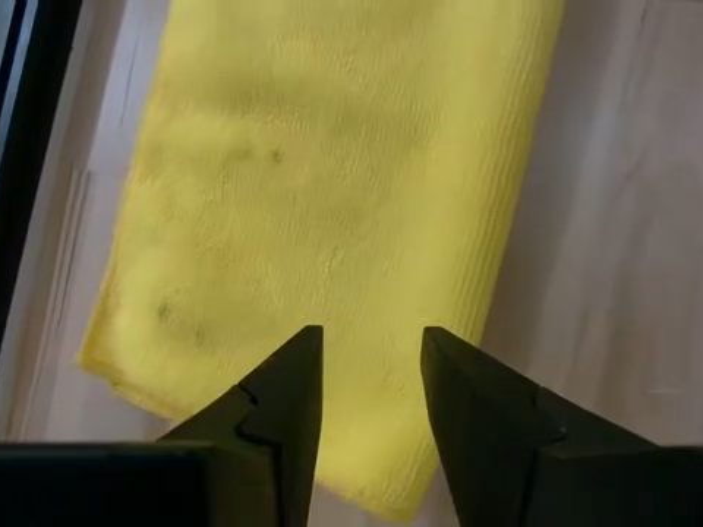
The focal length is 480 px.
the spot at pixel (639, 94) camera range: 0.157 m.
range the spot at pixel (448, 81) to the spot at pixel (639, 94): 0.063 m.
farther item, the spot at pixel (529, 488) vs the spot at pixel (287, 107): The spot at pixel (287, 107).
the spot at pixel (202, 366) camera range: 0.174 m.
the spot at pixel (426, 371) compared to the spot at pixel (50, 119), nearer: The spot at pixel (426, 371).
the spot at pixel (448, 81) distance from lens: 0.156 m.
